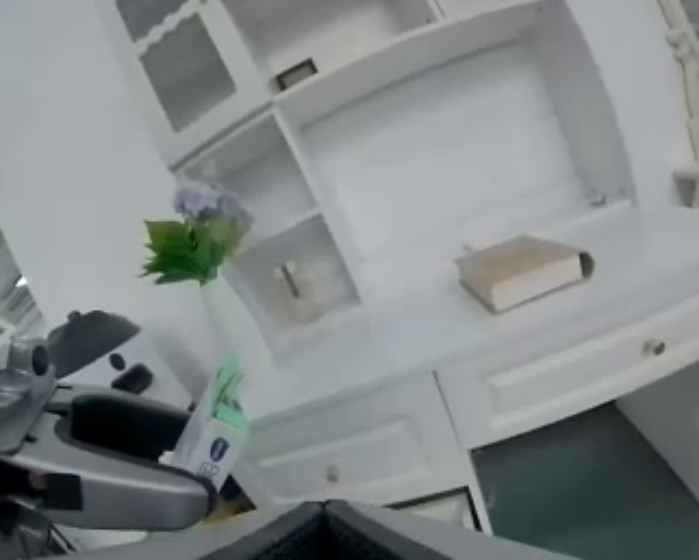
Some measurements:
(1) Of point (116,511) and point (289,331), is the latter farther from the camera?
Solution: Yes
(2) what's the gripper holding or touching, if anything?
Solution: a white and green packet
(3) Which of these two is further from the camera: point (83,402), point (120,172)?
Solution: point (120,172)
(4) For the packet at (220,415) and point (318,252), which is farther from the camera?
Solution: point (318,252)
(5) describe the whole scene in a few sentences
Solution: A white desk with built-in shelves and drawers with round knobs fills most of the tilted view. A thick tan book lies on the desktop, and a white vase with bluish-purple flowers and green leaves stands to the left. Grey and black gripper parts are at the lower left, next to a white and green packet.
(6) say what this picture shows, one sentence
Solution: A tilted view of a white desk with a hutch, with a book and a vase of flowers on it and a robot gripper at the lower left.
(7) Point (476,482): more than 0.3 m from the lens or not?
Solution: Yes
